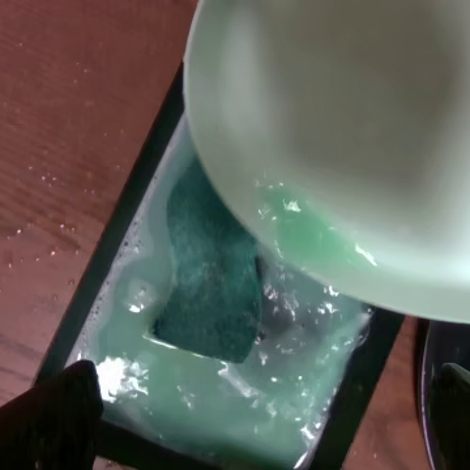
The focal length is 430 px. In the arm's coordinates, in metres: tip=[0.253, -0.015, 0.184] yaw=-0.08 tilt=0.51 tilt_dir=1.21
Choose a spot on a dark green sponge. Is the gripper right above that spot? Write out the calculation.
Dark green sponge: pixel (214, 282)
Where the gripper would land: (219, 295)
Gap right in the picture ≈ -0.003 m
Gap up in the picture ≈ 0.009 m
Picture right, in the arm's axes = (cos(yaw), sin(yaw)) = (cos(-0.08), sin(-0.08)) = (0.997, -0.080)
Picture up, in the arm's axes = (-sin(yaw), cos(yaw)) = (0.080, 0.997)
Move = gap right × picture right + gap up × picture up = -0.003 × (0.997, -0.080) + 0.009 × (0.080, 0.997) = (-0.002, 0.009) m
Goal = tip + move = (0.253, -0.015) + (-0.002, 0.009) = (0.251, -0.006) m
Distance to move = √((-0.002)² + 0.009²) = 0.009 m
Lined up (within 0.02 m)? 0.009 < 0.02, so yes
